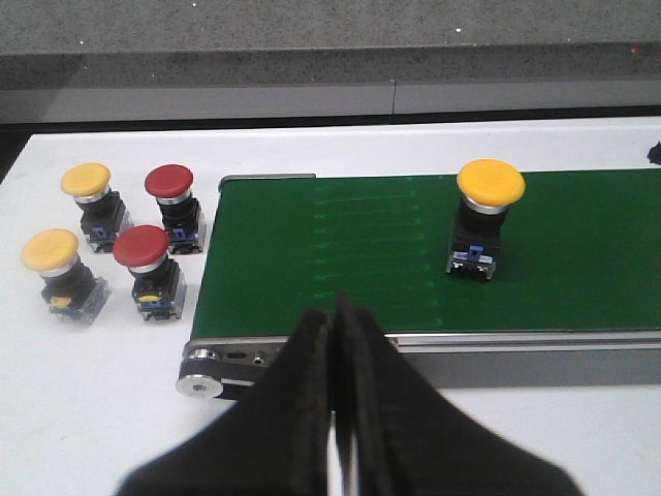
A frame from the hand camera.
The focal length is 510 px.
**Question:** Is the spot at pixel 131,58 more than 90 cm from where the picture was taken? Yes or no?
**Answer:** No

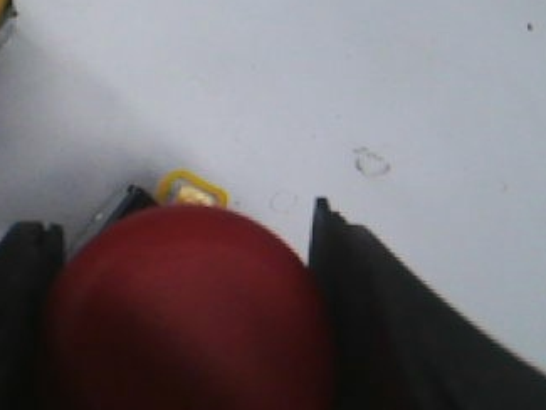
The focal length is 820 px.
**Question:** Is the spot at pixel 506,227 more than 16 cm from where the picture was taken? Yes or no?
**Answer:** Yes

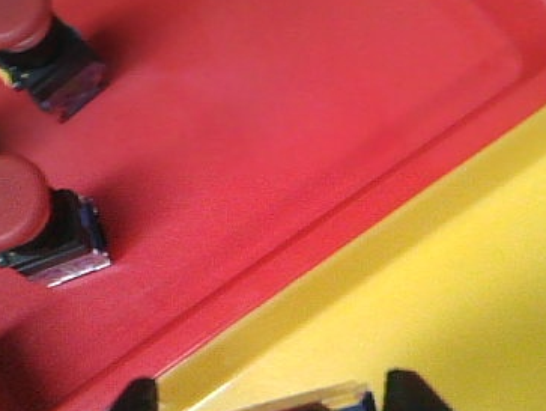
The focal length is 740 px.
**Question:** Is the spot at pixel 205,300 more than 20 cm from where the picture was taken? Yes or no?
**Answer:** Yes

